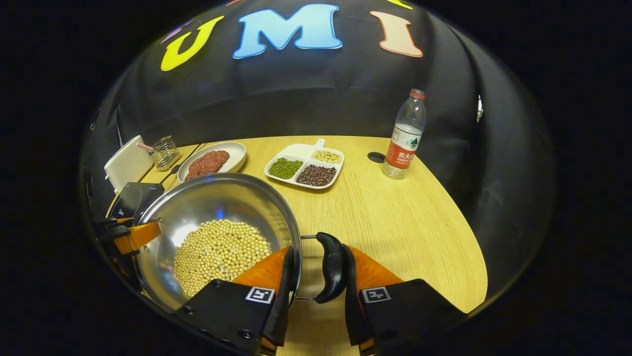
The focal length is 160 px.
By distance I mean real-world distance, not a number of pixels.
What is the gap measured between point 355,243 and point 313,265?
7.2 cm

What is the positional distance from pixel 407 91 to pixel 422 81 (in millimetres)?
92

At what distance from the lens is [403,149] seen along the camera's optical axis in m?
0.28

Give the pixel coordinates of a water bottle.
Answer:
(404, 143)

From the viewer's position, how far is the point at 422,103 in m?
0.22

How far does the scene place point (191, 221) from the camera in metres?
0.20

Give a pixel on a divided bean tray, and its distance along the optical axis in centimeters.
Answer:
[300,151], 40.1 centimeters

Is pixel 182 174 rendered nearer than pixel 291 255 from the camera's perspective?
No

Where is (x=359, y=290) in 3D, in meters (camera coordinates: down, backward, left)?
(0.069, -0.066, -0.023)

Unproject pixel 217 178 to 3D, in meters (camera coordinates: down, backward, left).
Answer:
(-0.005, -0.205, 0.151)

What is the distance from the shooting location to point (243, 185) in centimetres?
20.0

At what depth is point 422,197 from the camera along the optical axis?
11.11 inches

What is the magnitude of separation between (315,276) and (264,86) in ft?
1.88

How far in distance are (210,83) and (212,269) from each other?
631 millimetres

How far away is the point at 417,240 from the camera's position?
20.4cm

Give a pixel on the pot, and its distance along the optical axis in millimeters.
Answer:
(217, 202), 213 millimeters

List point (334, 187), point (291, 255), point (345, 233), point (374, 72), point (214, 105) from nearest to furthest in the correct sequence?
point (291, 255), point (345, 233), point (334, 187), point (374, 72), point (214, 105)

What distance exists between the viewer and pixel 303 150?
0.41 meters

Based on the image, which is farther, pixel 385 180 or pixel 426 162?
pixel 426 162

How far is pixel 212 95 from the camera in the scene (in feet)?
1.32
